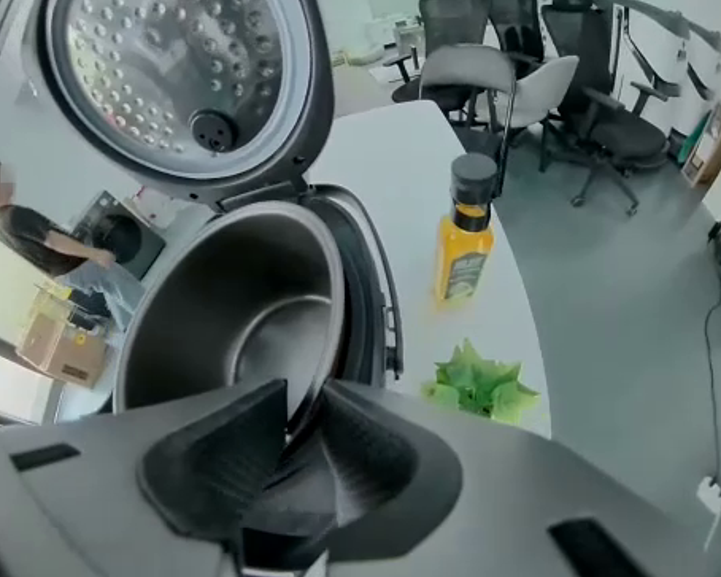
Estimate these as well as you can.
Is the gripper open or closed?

Nearly closed.

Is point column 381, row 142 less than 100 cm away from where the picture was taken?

yep

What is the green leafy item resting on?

The green leafy item is on the white table.

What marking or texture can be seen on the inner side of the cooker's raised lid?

The shiny inner side of the lid is covered with small round dimples.

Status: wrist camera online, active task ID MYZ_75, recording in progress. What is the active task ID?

The active task ID is MYZ_75.

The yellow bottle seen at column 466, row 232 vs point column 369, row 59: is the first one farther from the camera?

nope

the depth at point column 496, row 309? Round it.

32 cm

